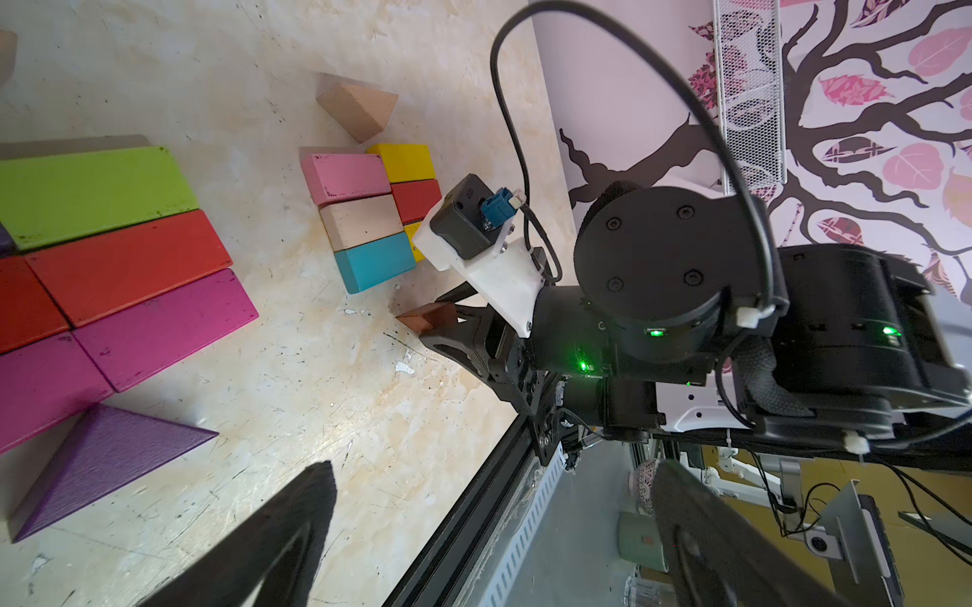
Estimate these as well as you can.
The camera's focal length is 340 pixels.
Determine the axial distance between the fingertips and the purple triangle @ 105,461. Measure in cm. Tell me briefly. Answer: About 2.3 cm along the axis.
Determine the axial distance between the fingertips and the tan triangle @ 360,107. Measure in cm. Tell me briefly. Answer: About 21.2 cm along the axis.
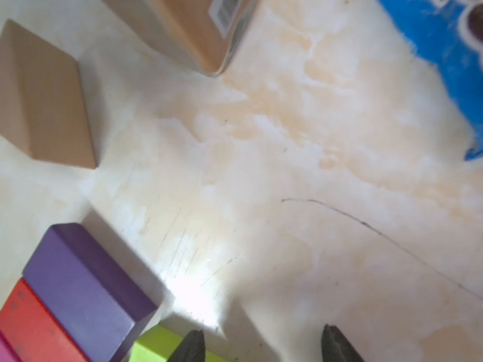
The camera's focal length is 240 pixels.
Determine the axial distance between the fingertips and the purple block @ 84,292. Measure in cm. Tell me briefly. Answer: About 2.0 cm along the axis.
